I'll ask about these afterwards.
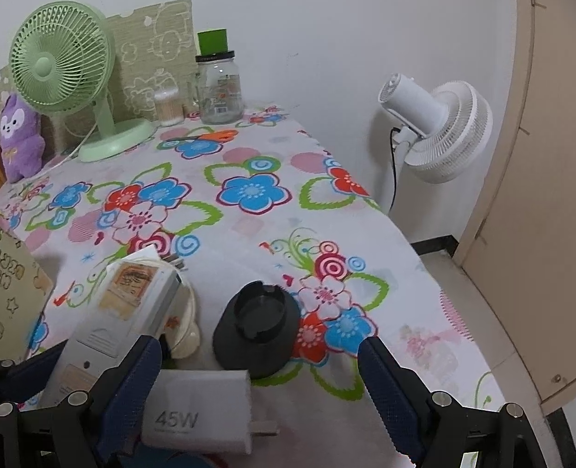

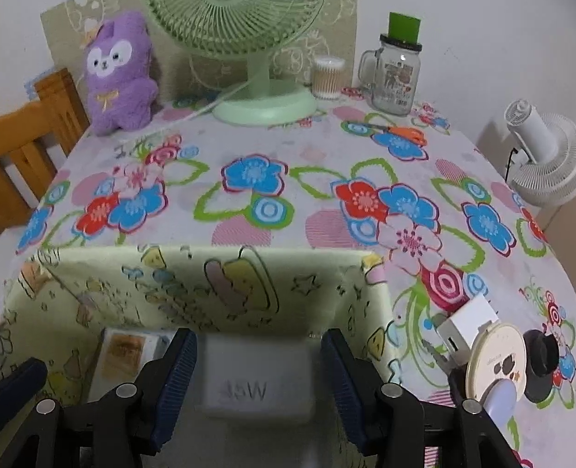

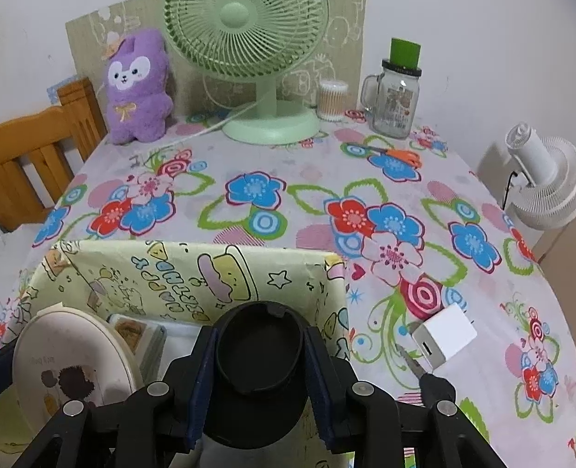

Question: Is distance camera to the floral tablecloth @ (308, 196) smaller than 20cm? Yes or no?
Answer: No.

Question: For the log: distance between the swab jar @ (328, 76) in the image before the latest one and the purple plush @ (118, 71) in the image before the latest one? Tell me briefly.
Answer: That's roughly 35cm.

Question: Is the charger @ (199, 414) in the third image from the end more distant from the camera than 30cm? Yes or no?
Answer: No.

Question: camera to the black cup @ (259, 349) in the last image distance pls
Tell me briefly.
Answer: Roughly 11cm from the viewpoint.

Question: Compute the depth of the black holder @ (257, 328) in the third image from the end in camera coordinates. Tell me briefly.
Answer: It's about 18cm away.

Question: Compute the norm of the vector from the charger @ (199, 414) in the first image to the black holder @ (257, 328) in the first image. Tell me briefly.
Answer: Roughly 7cm in a straight line.

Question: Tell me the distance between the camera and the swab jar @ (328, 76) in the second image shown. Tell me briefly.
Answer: Roughly 44cm.

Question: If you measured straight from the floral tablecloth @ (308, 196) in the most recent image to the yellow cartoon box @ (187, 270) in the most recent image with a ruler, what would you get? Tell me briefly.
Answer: They're about 21cm apart.

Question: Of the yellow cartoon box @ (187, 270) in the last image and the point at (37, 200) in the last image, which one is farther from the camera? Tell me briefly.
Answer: The point at (37, 200) in the last image.

